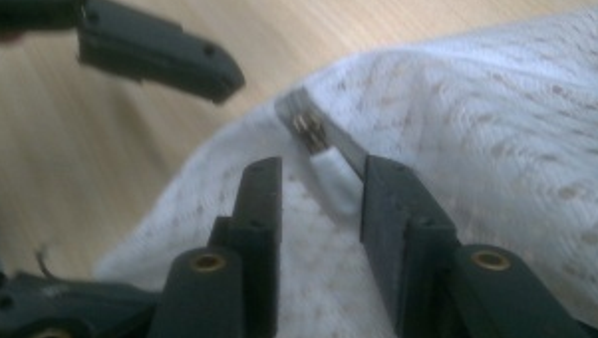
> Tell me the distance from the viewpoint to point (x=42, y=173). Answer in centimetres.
15.1
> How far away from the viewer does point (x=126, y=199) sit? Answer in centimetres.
14.1
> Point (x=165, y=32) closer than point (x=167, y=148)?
yes
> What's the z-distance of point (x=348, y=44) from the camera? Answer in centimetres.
13.8
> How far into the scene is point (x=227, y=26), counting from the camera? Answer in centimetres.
14.9
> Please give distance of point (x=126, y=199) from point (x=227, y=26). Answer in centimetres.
6.8
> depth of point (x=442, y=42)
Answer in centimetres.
12.9
